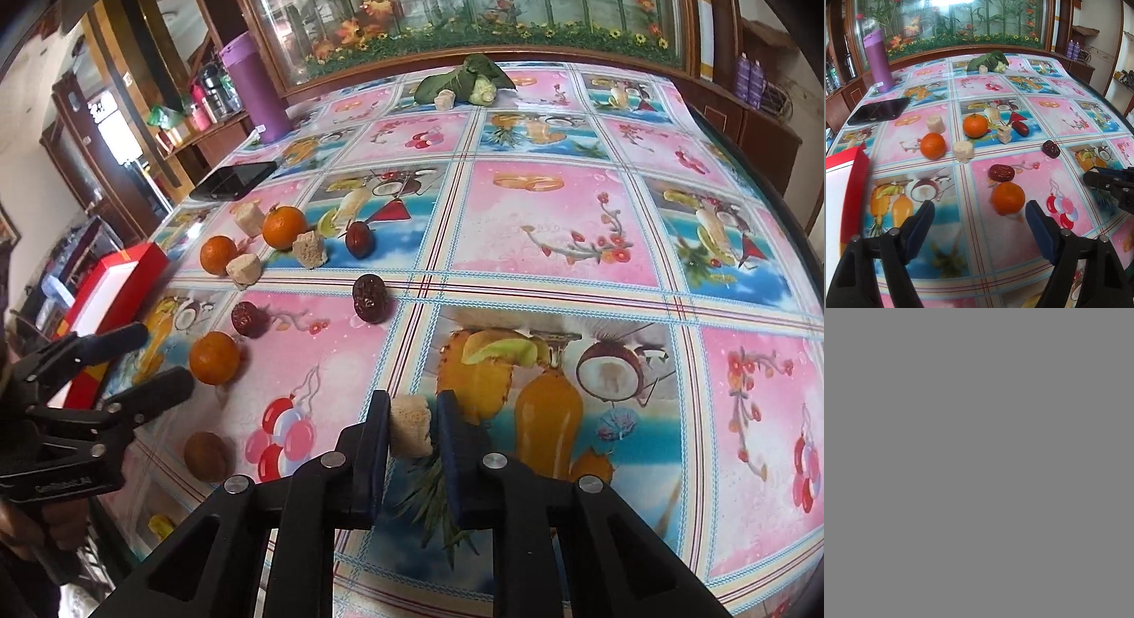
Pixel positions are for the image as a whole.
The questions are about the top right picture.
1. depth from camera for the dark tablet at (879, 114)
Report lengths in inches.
roughly 10.0 inches
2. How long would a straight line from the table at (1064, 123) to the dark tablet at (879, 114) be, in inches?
roughly 14.8 inches
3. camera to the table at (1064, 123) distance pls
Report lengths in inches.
roughly 9.4 inches
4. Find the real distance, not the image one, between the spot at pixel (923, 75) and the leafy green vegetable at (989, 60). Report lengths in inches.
roughly 8.8 inches
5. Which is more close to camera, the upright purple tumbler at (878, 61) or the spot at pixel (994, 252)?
the spot at pixel (994, 252)
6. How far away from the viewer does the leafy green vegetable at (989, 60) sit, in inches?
roughly 15.2 inches
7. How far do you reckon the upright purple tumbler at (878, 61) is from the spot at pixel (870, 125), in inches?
roughly 9.2 inches
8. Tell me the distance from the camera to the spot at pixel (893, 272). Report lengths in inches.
roughly 1.5 inches
